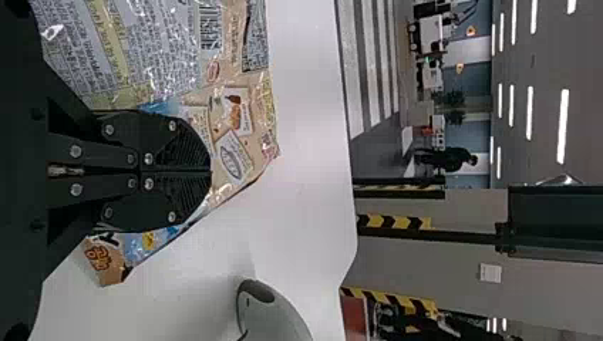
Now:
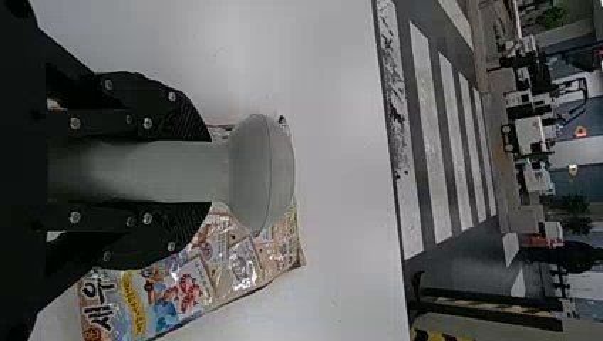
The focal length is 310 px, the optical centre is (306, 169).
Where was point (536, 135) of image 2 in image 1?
[436, 34]
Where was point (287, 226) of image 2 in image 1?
[266, 115]
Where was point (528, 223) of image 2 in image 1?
[421, 117]
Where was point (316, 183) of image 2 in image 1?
[278, 71]
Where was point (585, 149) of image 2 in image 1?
[470, 49]
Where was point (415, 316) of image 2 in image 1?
hidden
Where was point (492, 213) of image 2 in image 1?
[395, 110]
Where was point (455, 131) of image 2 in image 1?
[369, 28]
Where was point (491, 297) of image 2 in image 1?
[392, 181]
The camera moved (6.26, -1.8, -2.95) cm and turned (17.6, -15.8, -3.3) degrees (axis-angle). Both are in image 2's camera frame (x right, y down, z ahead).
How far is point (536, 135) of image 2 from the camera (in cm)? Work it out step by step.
In image 1: (436, 34)
Lens distortion: small
Without the rotation = (436, 34) rotated by (-17.6, 15.8, 3.3) degrees = (542, 135)
Shift in x = 542 − 536 = 6 px, too small to triangulate
Depth ≈ 601.2 cm
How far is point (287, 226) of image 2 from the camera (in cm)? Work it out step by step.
In image 1: (266, 115)
Lens distortion: small
Without the rotation = (266, 115) rotated by (-17.6, 15.8, 3.3) degrees = (353, 212)
Shift in x = 353 − 287 = 66 px
Pixels from centre = 353 − 306 = 47 px
Depth = (focal length × move right − pixels from centre × move ahead) ÷ shift = (310 × 6.26 − 47 × (-2.95)) ÷ 66 = (1940.6 − (-138.65)) ÷ 66 = 2079.25 ÷ 66 = 31.5 cm
